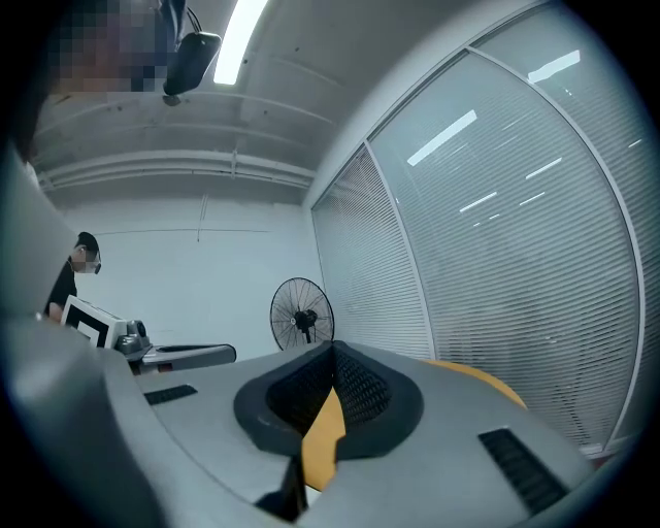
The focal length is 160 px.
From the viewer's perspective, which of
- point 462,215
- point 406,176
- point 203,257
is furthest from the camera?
point 203,257

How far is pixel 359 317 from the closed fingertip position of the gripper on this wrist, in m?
1.236

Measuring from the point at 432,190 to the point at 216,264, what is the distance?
6.517 ft

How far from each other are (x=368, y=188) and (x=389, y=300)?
34.19 inches

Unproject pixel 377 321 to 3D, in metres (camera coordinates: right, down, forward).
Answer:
(0.337, 0.424, 1.088)

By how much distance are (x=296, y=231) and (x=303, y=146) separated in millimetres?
1263

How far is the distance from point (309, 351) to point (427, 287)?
35.02 inches

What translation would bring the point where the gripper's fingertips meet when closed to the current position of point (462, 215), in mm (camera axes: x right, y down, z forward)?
(649, -294, 513)

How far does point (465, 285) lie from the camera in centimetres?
61.9

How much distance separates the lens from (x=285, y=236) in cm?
189.9

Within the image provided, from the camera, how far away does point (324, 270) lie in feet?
5.667

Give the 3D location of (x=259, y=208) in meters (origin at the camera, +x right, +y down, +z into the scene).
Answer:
(-0.959, -0.724, 1.884)

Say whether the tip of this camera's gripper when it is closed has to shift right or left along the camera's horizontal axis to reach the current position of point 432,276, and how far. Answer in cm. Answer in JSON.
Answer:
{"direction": "right", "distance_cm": 55.5}

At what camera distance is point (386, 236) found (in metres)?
1.029

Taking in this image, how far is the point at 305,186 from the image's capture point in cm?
199.1

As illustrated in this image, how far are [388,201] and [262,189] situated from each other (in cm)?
182.4

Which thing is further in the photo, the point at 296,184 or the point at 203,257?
the point at 296,184

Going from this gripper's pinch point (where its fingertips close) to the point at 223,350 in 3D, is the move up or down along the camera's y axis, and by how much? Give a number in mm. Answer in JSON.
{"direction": "down", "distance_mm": 40}

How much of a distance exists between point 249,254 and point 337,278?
103.7cm

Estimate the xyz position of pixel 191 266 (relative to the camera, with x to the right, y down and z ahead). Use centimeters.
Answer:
(-149.1, 3.0, 132.0)

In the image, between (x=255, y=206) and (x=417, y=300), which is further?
(x=255, y=206)

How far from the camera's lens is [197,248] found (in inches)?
55.20

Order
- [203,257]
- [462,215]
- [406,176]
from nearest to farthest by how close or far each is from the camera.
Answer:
[462,215], [406,176], [203,257]

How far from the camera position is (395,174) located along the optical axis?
0.936 metres

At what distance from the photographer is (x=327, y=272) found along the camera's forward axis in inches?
66.16

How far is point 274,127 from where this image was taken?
1710 millimetres

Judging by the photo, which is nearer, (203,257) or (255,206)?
(203,257)
